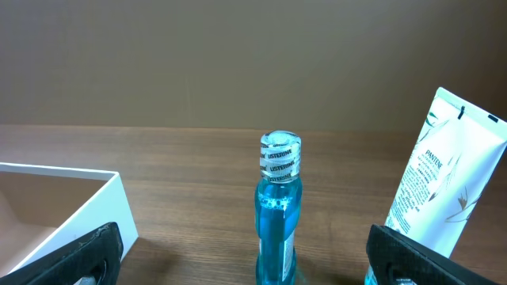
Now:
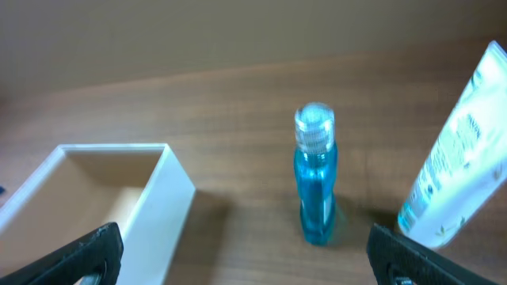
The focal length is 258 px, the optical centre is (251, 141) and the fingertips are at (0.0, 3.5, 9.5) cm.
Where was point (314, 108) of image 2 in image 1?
[281, 133]
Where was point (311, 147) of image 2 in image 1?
[276, 171]
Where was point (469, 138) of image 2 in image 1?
[430, 170]
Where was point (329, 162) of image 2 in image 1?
[292, 195]
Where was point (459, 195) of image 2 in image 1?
[431, 230]
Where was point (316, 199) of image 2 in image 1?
[276, 237]
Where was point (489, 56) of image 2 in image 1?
[438, 98]
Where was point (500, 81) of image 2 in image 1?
[450, 115]
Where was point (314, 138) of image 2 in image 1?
[279, 161]
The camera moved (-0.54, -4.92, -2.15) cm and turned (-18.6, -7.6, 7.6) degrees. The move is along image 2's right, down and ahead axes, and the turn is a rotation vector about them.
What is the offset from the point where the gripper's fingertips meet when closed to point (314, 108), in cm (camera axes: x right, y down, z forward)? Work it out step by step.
Match in image 1: (281, 133)
Lens distortion: small
Without the rotation = (281, 133) rotated by (18.6, 7.6, -7.6) degrees = (313, 37)
Shift in y = 37 - 108 = -71 px
Pixels from centre = 37 - 141 = -104 px
Depth = (focal length * move down - pixels from centre * move ahead) / shift = (258 * (-4.92) - (-104) * (-2.15)) / (-71) = (-1269.36 - 223.6) / (-71) = -1492.96 / (-71) = 21.0 cm
Right of the camera = (x - centre x) * depth / focal length = (314 - 251) * 21.0 / 258 = 5.1 cm
Down from the camera = (y - centre y) * depth / focal length = (108 - 141) * 21.0 / 258 = -2.7 cm
Offset = (right, down, depth) - fingertips = (5.1, -2.7, 21.0) - (0.0, 3.5, 9.5) = (5.1, -6.2, 11.5) cm
Between the fingers? no
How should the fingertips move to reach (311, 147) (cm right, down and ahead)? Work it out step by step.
Match in image 1: (276, 171)
Lens distortion: small
Without the rotation = (276, 171) rotated by (18.6, 7.6, -7.6) degrees = (310, 80)
Shift in y = 80 - 147 = -67 px
Pixels from centre = 80 - 141 = -61 px
Depth = (focal length * move down - pixels from centre * move ahead) / shift = (258 * (-4.92) - (-61) * (-2.15)) / (-67) = (-1269.36 - 131.15) / (-67) = -1400.51 / (-67) = 20.9 cm
Right of the camera = (x - centre x) * depth / focal length = (311 - 251) * 20.9 / 258 = 4.9 cm
Down from the camera = (y - centre y) * depth / focal length = (147 - 141) * 20.9 / 258 = 0.5 cm
Offset = (right, down, depth) - fingertips = (4.9, 0.5, 20.9) - (0.0, 3.5, 9.5) = (4.9, -3.0, 11.4) cm
Between the fingers? no
